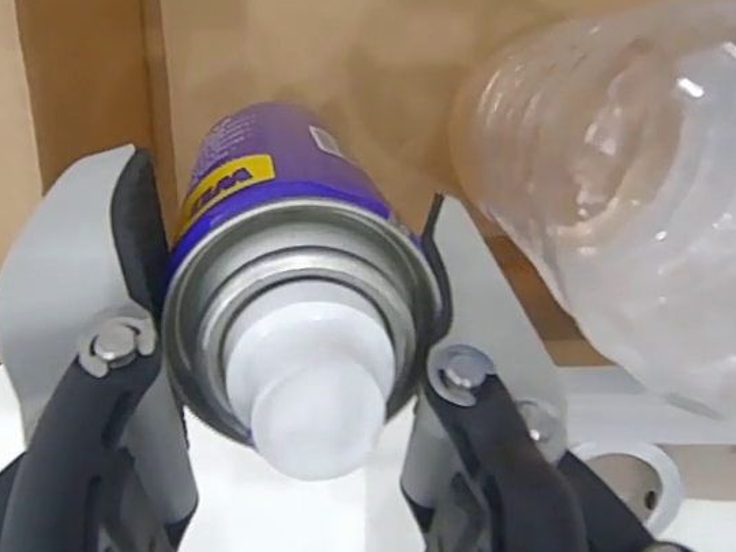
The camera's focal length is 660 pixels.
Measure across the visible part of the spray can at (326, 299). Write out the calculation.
True size ≈ 4.4 cm
Edge pixels: (171, 254), (430, 330)
Apparent size = √((430 − 171)² + (330 − 254)²) = 270 px
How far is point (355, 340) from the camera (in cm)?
9.5
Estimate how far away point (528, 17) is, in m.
0.210
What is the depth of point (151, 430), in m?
0.092
